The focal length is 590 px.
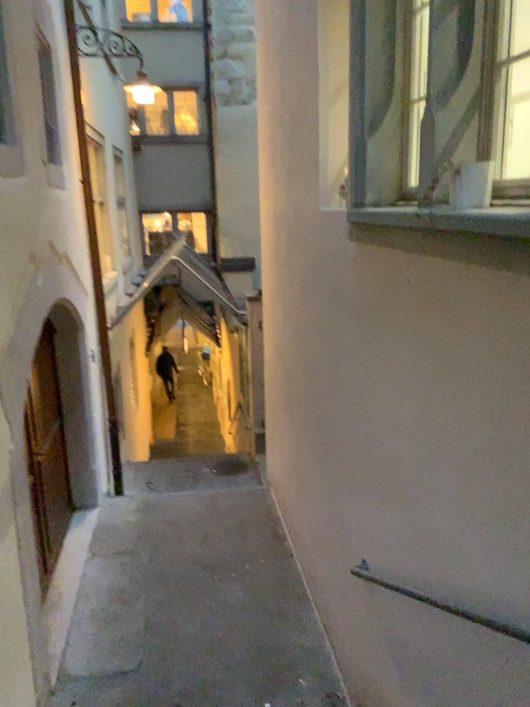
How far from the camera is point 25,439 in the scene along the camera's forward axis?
3020 millimetres

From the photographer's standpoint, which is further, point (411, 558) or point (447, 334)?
point (411, 558)

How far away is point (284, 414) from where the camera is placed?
4.95 metres

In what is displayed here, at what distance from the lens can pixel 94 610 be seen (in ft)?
13.8

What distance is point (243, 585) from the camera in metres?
4.45

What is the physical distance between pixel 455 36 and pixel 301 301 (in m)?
2.32

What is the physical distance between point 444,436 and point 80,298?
147 inches

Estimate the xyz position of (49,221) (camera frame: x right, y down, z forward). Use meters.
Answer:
(-1.41, -0.82, 3.84)

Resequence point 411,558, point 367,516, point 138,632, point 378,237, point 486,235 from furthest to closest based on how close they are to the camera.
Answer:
point 138,632 → point 367,516 → point 378,237 → point 411,558 → point 486,235

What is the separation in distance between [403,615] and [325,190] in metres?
2.24

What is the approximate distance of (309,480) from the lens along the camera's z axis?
420 centimetres

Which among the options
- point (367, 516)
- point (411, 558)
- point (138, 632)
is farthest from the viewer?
point (138, 632)

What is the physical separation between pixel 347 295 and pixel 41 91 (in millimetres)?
2495

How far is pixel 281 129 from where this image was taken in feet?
15.2

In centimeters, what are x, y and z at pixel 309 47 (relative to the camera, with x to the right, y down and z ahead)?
(27, -177, 346)

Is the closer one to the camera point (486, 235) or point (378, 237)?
point (486, 235)

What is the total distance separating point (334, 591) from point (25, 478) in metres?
1.93

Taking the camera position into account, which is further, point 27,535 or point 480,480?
point 27,535

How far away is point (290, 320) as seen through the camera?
449 cm

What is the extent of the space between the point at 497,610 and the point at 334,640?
7.44 ft

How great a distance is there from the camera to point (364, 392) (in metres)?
2.80

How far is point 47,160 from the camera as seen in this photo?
12.8 ft

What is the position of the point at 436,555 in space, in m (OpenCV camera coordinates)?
(0.60, 0.73, 2.05)
